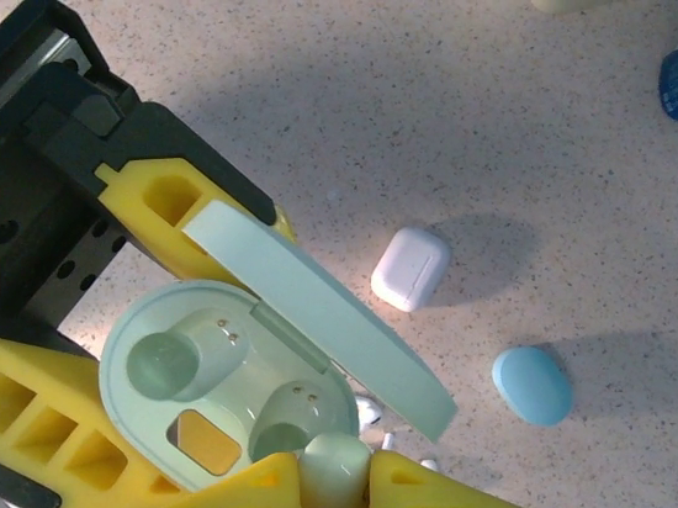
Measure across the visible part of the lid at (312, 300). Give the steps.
Physical size ≈ 5.7 cm
Edge pixels: (205, 208), (450, 420)
Size in pixels = sqrt((450 - 205)^2 + (420 - 208)^2) = 324 px
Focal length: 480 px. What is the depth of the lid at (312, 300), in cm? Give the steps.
Distance = focal length * physical size / size in pixels = 480 * 5.7 / 324 = 8.4 cm
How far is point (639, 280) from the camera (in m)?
0.368
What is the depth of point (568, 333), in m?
0.364
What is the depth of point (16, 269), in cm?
12.6
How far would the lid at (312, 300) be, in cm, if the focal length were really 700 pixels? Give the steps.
Distance = focal length * physical size / size in pixels = 700 * 5.7 / 324 = 12.3 cm
